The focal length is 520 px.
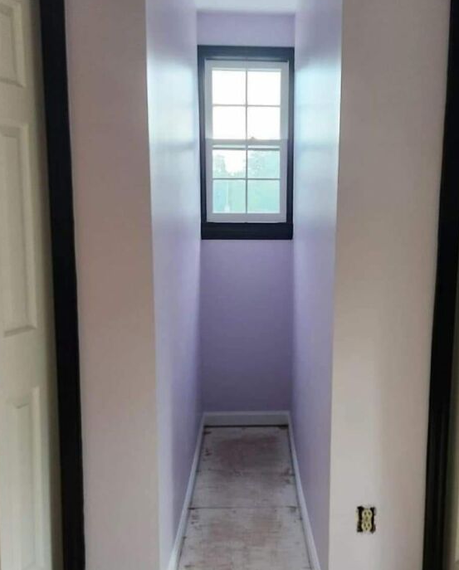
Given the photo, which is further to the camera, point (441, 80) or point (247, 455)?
point (247, 455)

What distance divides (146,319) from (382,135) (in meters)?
0.99

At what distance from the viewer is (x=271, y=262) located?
3552mm

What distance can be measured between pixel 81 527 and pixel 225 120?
2627 mm

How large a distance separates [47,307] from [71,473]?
57 centimetres

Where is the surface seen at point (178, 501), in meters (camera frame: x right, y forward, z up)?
(-0.23, 2.40, -0.99)

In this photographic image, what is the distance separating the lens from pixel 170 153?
2.17 m

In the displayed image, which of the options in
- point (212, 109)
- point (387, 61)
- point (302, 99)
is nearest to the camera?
point (387, 61)

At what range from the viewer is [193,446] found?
3.08m

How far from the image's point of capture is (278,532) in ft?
8.07

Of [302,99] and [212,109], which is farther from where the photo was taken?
[212,109]

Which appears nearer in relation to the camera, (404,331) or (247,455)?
(404,331)

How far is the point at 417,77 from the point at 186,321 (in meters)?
1.63

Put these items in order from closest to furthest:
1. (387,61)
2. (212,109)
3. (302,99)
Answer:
(387,61)
(302,99)
(212,109)

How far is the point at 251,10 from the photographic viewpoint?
3264 millimetres

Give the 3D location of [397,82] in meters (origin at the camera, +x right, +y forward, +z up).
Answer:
(0.54, 1.63, 0.65)

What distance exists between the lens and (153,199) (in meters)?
1.76

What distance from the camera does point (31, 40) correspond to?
1.65m

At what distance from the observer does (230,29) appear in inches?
132

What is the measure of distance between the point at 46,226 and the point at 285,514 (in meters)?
1.83

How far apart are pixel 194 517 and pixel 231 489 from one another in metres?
0.32

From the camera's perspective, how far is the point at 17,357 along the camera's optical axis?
1664 millimetres

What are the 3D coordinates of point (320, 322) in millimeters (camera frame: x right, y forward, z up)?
(374, 2098, -151)
